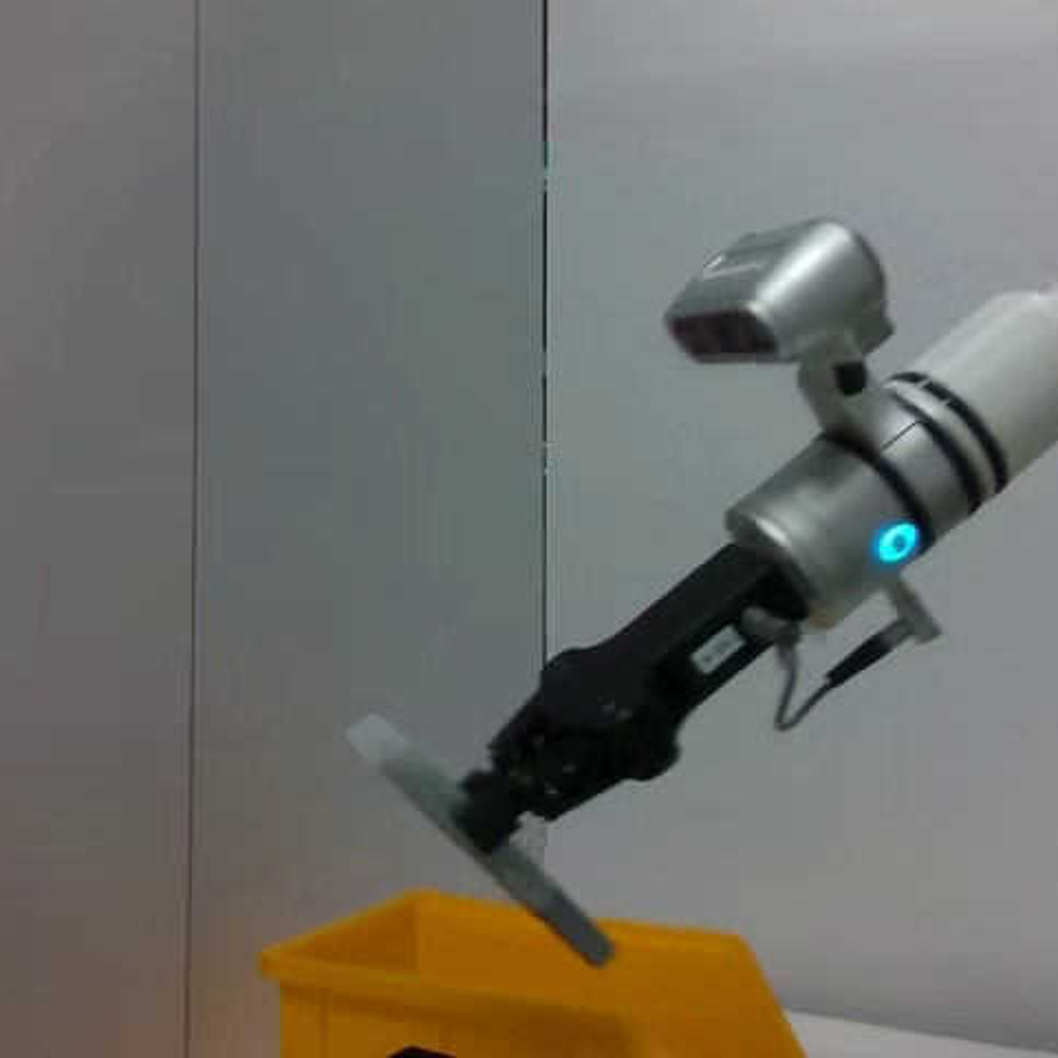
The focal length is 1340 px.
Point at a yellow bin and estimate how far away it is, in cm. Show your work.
Position in the image: (417, 1001)
Opposite edges: (267, 975), (761, 975)
Span in pixels = 761 - 267 = 494 px
Actual span ~ 22.8 cm
Distance = focal length * actual span / span in pixels = 1340 * 22.8 / 494 = 61.8 cm
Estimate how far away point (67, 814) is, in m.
0.590
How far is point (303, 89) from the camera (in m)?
0.745
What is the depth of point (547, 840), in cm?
100.6
